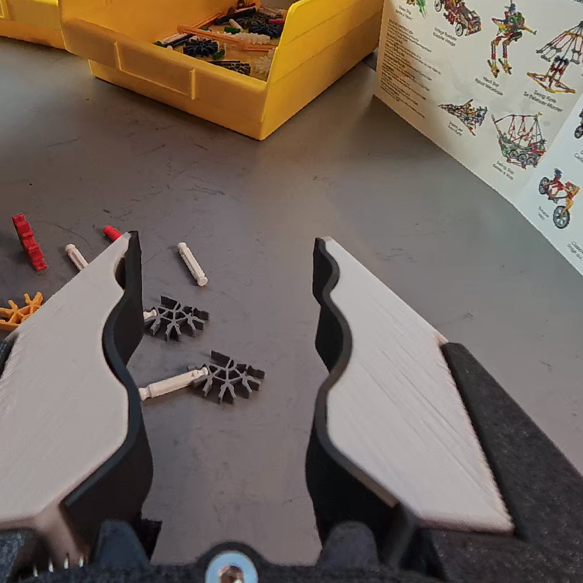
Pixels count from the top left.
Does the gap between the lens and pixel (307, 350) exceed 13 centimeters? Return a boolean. true
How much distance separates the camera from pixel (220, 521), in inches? 6.9 inches
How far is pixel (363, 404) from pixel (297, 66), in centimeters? 32.9 centimeters
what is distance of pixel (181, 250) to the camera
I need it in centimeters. 26.4 centimeters
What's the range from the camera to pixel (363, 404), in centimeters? 8.2 centimeters
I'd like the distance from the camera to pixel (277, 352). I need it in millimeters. 233 millimeters
